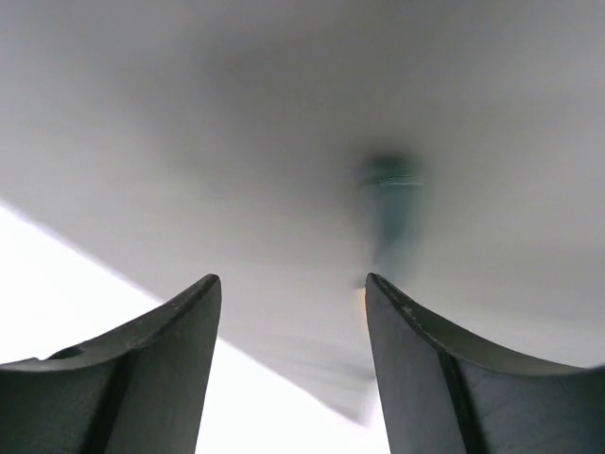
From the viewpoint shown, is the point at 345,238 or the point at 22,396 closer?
the point at 22,396

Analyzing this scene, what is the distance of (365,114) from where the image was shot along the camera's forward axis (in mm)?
105

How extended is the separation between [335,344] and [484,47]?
0.278 m

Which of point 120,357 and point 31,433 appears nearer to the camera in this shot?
point 31,433

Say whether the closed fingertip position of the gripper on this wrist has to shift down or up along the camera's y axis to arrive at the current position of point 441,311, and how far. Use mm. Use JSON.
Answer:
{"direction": "down", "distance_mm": 22}

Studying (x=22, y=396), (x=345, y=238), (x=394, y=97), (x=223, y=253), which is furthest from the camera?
(x=223, y=253)

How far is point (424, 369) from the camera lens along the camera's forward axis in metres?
0.081

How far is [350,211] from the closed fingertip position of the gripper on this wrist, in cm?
3.6

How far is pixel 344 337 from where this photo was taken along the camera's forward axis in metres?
0.290

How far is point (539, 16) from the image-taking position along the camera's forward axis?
0.071m

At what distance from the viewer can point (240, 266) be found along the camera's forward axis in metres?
0.239

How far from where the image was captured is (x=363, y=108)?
10.3cm

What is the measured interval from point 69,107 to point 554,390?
0.604ft

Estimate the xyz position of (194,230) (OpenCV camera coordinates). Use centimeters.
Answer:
(-6.4, 0.0, 21.8)

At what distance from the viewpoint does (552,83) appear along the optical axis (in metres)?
0.080

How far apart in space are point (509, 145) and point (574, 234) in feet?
0.139

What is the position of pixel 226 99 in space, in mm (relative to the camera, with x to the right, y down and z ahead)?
(-25, -42, 119)

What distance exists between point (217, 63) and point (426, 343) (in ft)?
0.309

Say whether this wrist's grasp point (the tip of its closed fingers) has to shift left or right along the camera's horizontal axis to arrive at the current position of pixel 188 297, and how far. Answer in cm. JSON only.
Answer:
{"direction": "left", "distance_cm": 3.1}

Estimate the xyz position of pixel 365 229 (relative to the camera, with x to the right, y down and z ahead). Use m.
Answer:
(0.026, 0.000, 0.154)

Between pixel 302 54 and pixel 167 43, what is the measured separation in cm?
4.3

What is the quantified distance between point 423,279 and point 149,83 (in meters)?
0.138

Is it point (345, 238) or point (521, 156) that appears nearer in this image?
point (521, 156)

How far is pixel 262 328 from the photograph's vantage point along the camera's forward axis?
367 mm

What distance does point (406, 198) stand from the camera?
128 millimetres

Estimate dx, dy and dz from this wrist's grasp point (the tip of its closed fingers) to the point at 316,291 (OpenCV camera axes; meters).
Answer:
(0.012, 0.018, 0.083)

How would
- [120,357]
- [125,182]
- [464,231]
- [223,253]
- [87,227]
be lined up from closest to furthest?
[120,357], [464,231], [125,182], [223,253], [87,227]
